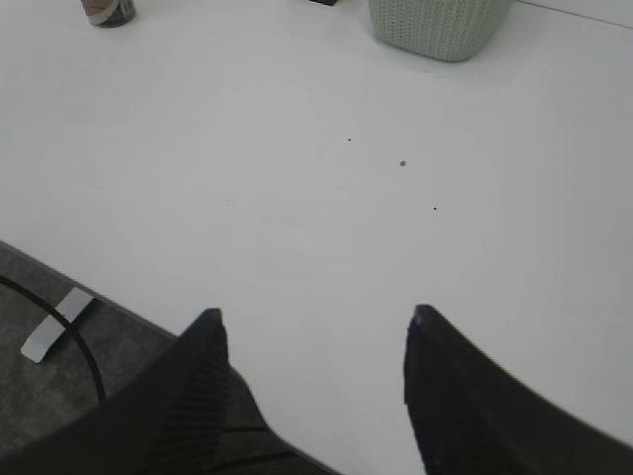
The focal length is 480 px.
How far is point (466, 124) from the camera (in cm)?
48.5
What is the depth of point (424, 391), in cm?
10.2
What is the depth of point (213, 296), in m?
0.374
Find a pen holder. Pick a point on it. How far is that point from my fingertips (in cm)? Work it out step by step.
Where the fingertips would meet: at (313, 320), depth ≈ 12.1 cm
Pen holder: at (447, 30), depth ≈ 50.2 cm
Ahead = object depth - fingertip depth = 50.2 - 12.1 = 38.1 cm
Right of the fingertips ≈ 13.4 cm
Down from the fingertips ≈ -21.9 cm
Straight-line distance = √(ahead² + right² + down²) = √(38.1² + 13.4² + (-21.9)²) = 45.9 cm
